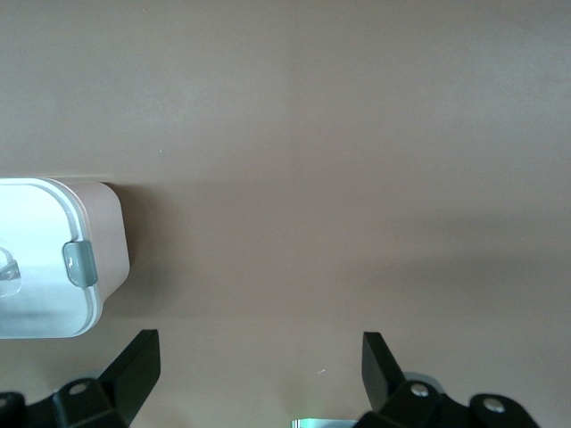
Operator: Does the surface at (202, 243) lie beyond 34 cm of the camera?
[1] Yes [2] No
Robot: [1]
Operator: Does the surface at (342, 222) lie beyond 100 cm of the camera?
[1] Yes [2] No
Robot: [2]
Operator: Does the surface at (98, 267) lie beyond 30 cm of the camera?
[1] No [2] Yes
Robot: [2]
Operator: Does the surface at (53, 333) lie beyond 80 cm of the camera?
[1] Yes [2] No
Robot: [2]
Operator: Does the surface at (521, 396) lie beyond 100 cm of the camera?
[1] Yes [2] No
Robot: [2]
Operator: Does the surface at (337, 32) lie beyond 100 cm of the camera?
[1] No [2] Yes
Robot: [1]
